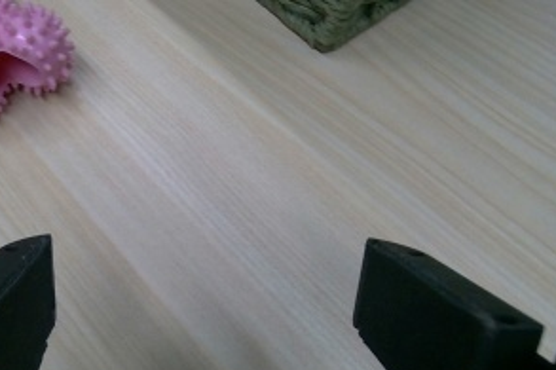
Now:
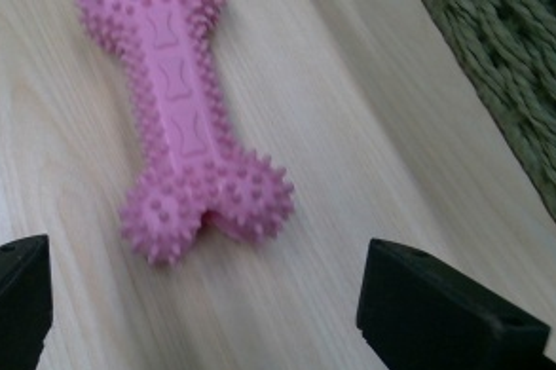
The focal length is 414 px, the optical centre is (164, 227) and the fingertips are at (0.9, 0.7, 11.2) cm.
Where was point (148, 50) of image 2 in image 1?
out of view
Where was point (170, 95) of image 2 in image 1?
out of view
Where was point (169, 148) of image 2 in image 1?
out of view
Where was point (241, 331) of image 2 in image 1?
[65, 163]
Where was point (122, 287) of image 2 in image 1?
out of view
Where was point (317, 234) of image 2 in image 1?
[115, 80]
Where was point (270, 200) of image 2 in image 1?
[51, 41]
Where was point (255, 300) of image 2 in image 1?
[72, 138]
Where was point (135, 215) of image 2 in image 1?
out of view
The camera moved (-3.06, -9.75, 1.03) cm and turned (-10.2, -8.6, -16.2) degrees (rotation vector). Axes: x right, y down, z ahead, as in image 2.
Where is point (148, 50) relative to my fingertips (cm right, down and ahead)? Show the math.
Match in image 1: out of view, so can't triangulate
Estimated depth ≈ 14.3 cm
Right of the camera = (x - centre x) · depth / focal length = (148 - 164) · 14.3 / 414 = -0.6 cm
Down from the camera = (y - centre y) · depth / focal length = (50 - 227) · 14.3 / 414 = -6.1 cm
From the fingertips = (right, down, depth) - fingertips = (-0.6, -6.1, 14.3) - (0.9, 0.7, 11.2) = (-1.5, -6.8, 3.1) cm
Would closing now pinch that exact spot? no
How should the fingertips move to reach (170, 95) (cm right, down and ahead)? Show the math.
Match in image 1: out of view, so can't triangulate
Estimated depth ≈ 13.8 cm
Right of the camera = (x - centre x) · depth / focal length = (170 - 164) · 13.8 / 414 = 0.2 cm
Down from the camera = (y - centre y) · depth / focal length = (95 - 227) · 13.8 / 414 = -4.4 cm
From the fingertips = (right, down, depth) - fingertips = (0.2, -4.4, 13.8) - (0.9, 0.7, 11.2) = (-0.7, -5.1, 2.6) cm
Would closing now pinch that exact spot? no
